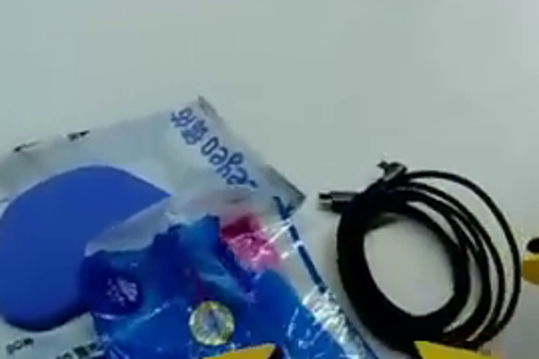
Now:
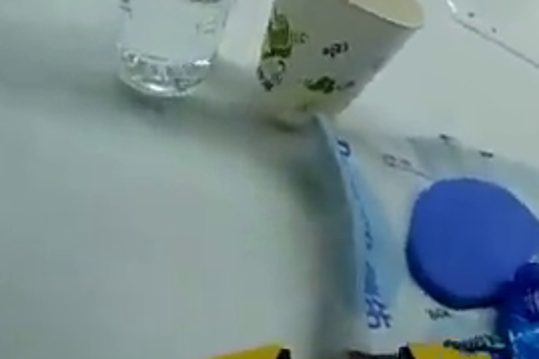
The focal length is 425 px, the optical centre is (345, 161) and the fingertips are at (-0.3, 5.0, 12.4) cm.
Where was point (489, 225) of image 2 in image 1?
[73, 219]
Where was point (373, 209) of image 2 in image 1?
out of view
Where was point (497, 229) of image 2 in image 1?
[83, 219]
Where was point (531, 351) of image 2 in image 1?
[132, 351]
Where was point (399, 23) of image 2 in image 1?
out of view
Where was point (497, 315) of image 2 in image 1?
[93, 320]
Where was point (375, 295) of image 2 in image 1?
out of view
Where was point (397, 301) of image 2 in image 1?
out of view
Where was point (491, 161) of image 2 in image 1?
[85, 140]
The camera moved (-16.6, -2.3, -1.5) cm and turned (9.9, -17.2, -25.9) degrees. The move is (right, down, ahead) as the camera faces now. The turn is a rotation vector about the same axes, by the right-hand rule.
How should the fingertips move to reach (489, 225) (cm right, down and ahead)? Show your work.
In image 1: (73, 219)
Lens distortion: too large to triangulate
Depth ≈ 22.4 cm
Right of the camera ≈ 8.0 cm
Down from the camera ≈ 3.6 cm
From the fingertips = (right, down, depth) − fingertips = (8.0, 3.6, 22.4) − (-0.3, 5.0, 12.4) = (8.3, -1.4, 10.0) cm
Between the fingers? no
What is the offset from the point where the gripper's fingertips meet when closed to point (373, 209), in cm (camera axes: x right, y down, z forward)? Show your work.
In image 1: out of view, so can't triangulate
Depth ≈ 19.2 cm
Right of the camera = (x − centre x) × depth / focal length = (373 − 345) × 19.2 / 425 = 1.3 cm
Down from the camera = (y − centre y) × depth / focal length = (209 − 161) × 19.2 / 425 = 2.2 cm
From the fingertips = (right, down, depth) − fingertips = (1.3, 2.2, 19.2) − (-0.3, 5.0, 12.4) = (1.6, -2.8, 6.8) cm
Between the fingers? no
